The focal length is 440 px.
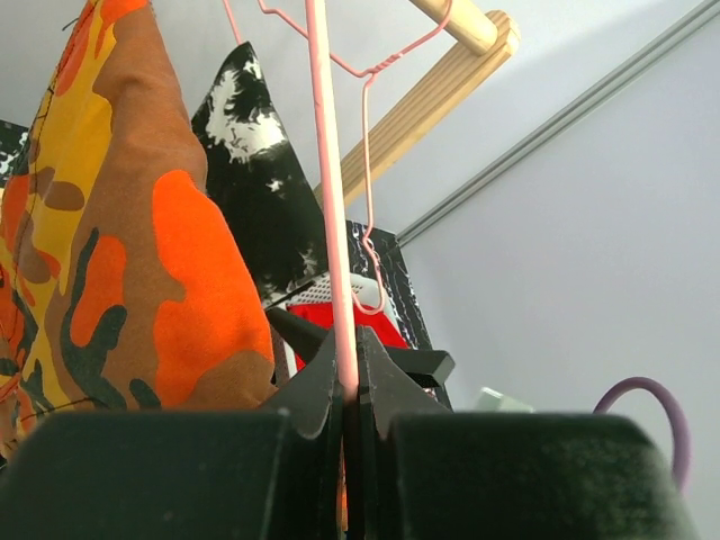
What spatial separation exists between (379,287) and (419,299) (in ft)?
1.055

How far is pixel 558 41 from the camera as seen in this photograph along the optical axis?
77.1cm

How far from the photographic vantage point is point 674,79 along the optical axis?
815 millimetres

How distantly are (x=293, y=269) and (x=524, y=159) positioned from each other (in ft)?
2.467

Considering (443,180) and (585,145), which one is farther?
(443,180)

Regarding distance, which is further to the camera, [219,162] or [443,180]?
[443,180]

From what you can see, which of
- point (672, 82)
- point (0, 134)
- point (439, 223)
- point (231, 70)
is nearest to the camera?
point (231, 70)

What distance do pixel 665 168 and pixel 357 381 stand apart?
3.061 ft

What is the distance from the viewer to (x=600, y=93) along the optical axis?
2.937 feet

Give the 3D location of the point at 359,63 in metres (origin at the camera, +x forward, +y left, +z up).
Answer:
(0.710, 0.004, 0.343)

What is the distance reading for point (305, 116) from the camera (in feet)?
2.560

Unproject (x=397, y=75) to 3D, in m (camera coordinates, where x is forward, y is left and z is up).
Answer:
(0.752, -0.062, 0.341)

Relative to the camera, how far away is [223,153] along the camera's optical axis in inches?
19.07

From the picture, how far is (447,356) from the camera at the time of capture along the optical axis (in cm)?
24.5

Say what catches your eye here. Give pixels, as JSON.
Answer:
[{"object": "pink hanger", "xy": [329, 169]}]

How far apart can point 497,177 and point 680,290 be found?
0.454 meters

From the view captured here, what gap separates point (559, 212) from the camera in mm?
933

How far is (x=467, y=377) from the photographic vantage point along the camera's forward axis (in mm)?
1029
